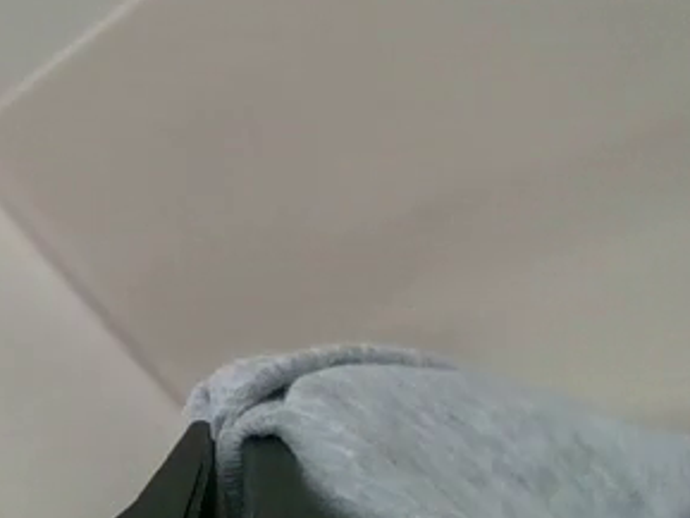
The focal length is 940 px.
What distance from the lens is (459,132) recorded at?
2.269 ft

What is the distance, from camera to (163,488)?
0.111m

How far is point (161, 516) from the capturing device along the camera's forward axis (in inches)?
3.94

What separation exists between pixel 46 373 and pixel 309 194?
1.247ft

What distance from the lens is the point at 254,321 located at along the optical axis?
36.90 inches

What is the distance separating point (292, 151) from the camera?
766mm

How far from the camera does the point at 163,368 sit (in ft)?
3.494

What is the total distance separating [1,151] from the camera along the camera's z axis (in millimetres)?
920

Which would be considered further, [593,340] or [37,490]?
[37,490]

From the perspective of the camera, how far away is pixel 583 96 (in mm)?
636

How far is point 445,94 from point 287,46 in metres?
0.122

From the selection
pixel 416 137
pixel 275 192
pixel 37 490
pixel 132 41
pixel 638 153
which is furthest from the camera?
pixel 37 490

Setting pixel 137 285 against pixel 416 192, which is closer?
pixel 416 192

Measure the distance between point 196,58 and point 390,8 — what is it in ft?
0.576

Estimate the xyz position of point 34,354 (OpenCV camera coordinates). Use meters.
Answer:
(-0.328, 0.101, 0.967)

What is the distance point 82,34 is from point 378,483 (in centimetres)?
72.4

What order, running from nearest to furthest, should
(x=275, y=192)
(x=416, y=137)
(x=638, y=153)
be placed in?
1. (x=638, y=153)
2. (x=416, y=137)
3. (x=275, y=192)

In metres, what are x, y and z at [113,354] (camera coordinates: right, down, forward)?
(-0.262, 0.108, 1.042)

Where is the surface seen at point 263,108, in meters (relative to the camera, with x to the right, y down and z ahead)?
(-0.065, -0.118, 0.750)

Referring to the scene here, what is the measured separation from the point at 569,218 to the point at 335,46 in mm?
210

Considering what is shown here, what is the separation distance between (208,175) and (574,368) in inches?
13.90

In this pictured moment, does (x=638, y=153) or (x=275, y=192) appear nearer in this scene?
(x=638, y=153)

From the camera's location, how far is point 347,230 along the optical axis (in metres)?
0.803
